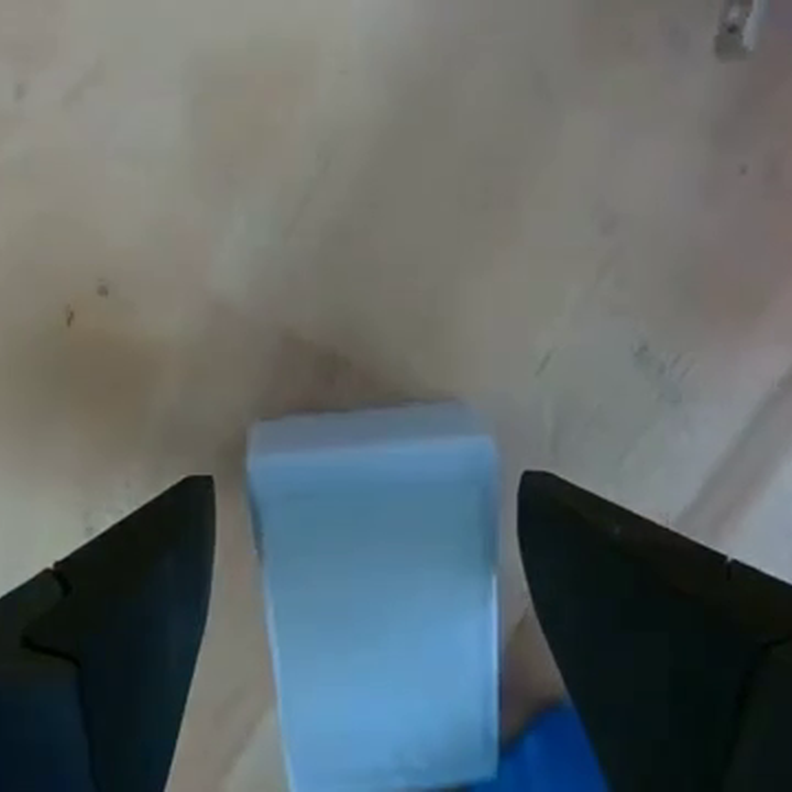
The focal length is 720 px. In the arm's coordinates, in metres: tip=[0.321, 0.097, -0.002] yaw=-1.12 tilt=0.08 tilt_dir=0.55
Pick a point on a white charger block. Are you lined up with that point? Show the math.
White charger block: pixel (372, 480)
Going straight down, the gripper lands at: (381, 511)
Error right in the picture ≈ -0.002 m
Error up in the picture ≈ 0.007 m
Picture right, in the arm's axes = (cos(yaw), sin(yaw)) = (cos(-1.12), sin(-1.12)) = (0.436, -0.900)
Picture up, in the arm's axes = (-sin(yaw), cos(yaw)) = (0.900, 0.436)
Move = error right × picture right + error up × picture up = -0.002 × (0.436, -0.900) + 0.007 × (0.900, 0.436) = (0.005, 0.005) m
Target = tip + move = (0.321, 0.097) + (0.005, 0.005) = (0.326, 0.102) m
Length of the move = √(0.005² + 0.005²) = 0.007 m
Lined up (within 0.02 m)? 0.007 < 0.02, so yes
